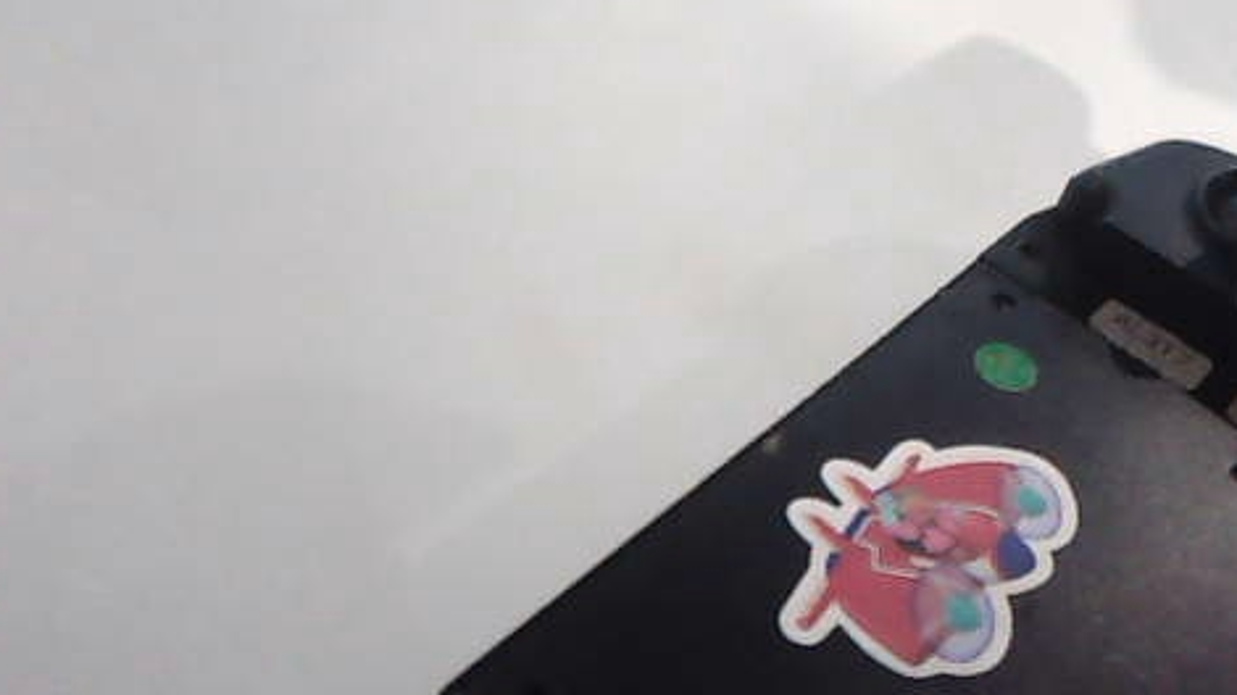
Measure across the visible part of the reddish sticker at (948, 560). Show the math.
True size: about 3.4 cm
Endpoints: (811, 550), (1050, 568)
Size in the image = sqrt((1050 - 811)^2 + (568 - 550)^2) = 240 px
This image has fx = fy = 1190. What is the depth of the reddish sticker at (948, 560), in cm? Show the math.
Distance = focal length * true size / size in the image = 1190 * 3.4 / 240 = 16.9 cm
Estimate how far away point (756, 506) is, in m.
0.162
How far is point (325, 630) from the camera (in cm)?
16.6
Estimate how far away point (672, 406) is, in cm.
20.3
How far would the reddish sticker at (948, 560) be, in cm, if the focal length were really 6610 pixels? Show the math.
Distance = focal length * true size / size in the image = 6610 * 3.4 / 240 = 93.6 cm
